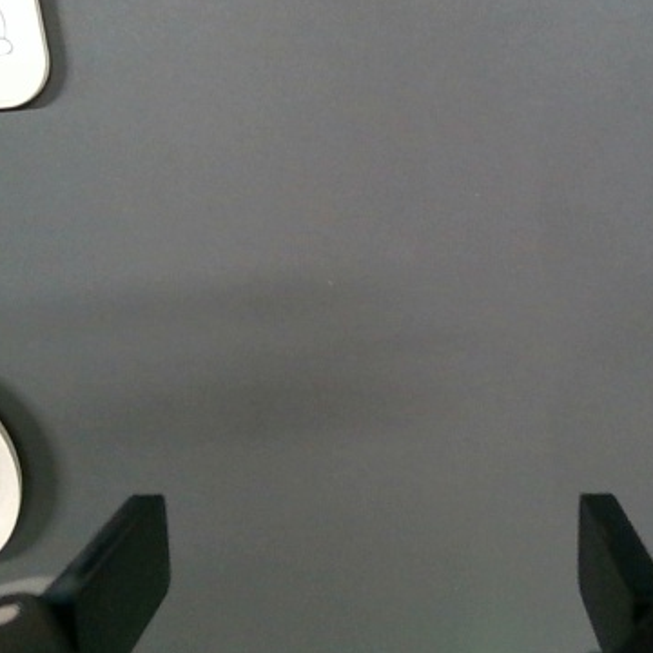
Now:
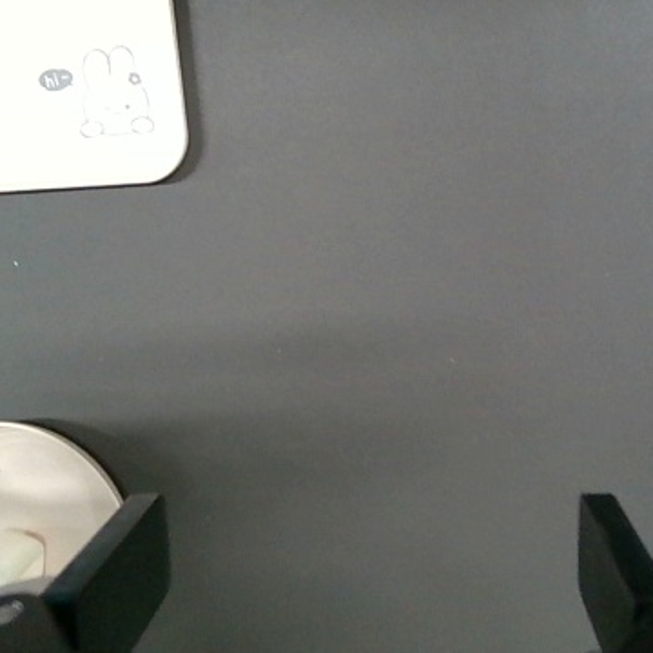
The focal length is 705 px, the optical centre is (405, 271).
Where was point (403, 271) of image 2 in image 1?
[279, 195]
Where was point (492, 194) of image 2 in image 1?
[363, 117]
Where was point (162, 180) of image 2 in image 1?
[25, 105]
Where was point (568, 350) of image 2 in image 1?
[442, 271]
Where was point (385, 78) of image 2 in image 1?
out of view
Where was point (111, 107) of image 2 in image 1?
out of view
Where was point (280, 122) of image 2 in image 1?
[145, 43]
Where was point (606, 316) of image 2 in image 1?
[478, 236]
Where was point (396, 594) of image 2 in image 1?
[287, 511]
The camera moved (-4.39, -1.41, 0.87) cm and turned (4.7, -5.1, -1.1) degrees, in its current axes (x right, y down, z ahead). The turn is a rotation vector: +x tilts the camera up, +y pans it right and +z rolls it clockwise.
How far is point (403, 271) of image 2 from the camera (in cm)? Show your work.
In image 1: (279, 195)
Lens distortion: small
Without the rotation = (279, 195) rotated by (-4.7, 5.1, 1.1) degrees = (344, 252)
Disparity in x = 344 - 403 = -59 px
Pixels from centre = 344 - 405 = -61 px
Depth = (focal length * move right - pixels from centre * move ahead) / disparity = (705 * (-4.39) - (-61) * 0.87) / (-59) = (-3094.95 - (-53.07)) / (-59) = -3041.88 / (-59) = 51.6 cm
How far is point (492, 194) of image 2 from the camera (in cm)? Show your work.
In image 1: (363, 117)
Lens distortion: small
Without the rotation = (363, 117) rotated by (-4.7, 5.1, 1.1) degrees = (428, 177)
Disparity in x = 428 - 492 = -64 px
Pixels from centre = 428 - 405 = 23 px
Depth = (focal length * move right - pixels from centre * move ahead) / disparity = (705 * (-4.39) - 23 * 0.87) / (-64) = (-3094.95 - 20.01) / (-64) = -3114.96 / (-64) = 48.7 cm
